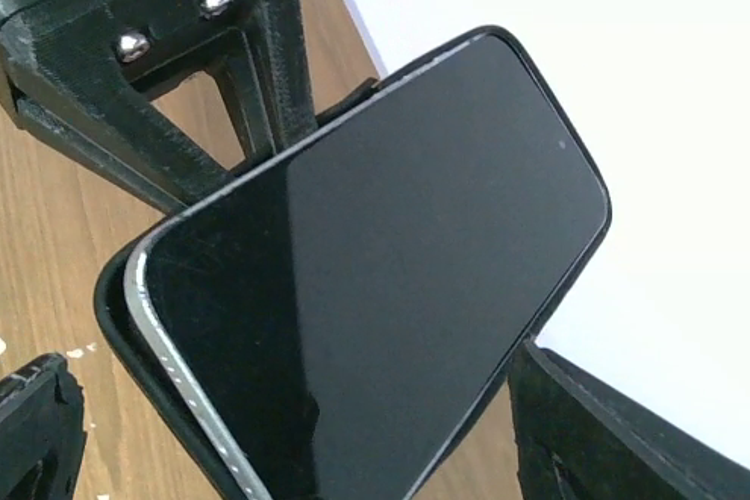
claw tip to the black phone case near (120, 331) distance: 40 millimetres.
